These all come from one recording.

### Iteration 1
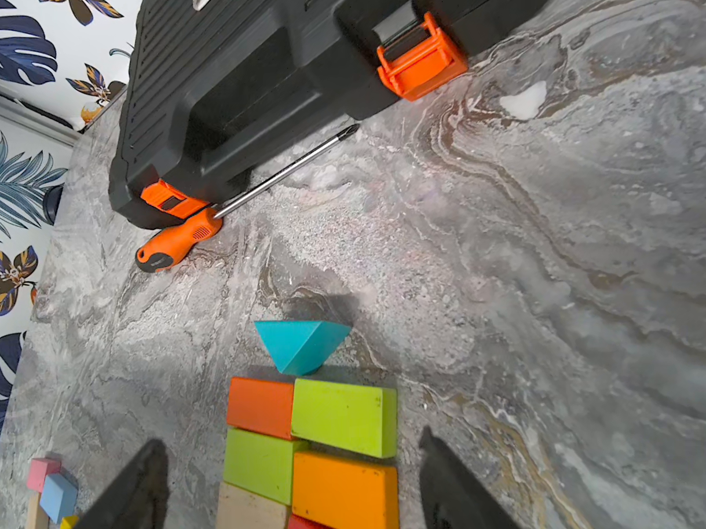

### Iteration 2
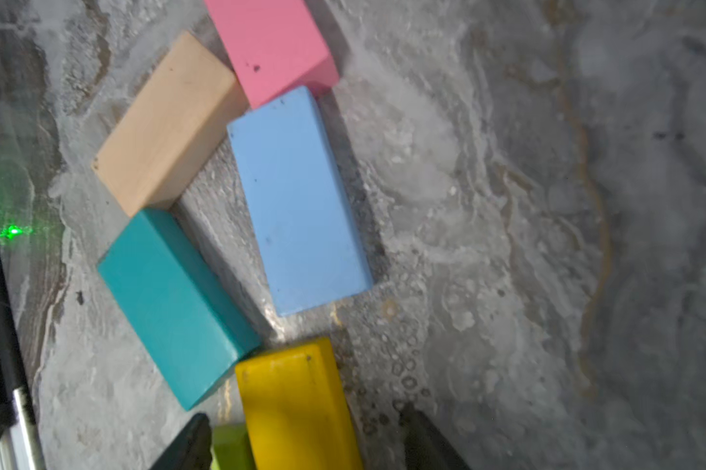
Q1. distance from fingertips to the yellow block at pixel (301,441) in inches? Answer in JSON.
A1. {"answer_in": 0.2}

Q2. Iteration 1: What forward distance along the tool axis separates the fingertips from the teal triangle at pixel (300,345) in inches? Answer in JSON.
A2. {"answer_in": 4.3}

